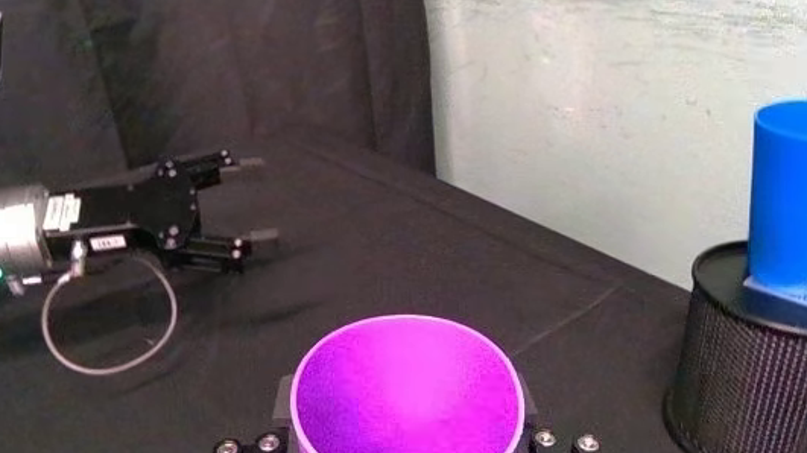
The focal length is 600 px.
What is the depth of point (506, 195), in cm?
102.8
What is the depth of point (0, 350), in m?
0.470
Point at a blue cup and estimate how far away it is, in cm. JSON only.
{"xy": [795, 248], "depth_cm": 27.4}
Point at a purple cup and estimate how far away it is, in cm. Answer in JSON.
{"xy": [408, 402], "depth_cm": 16.8}
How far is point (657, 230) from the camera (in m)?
0.778
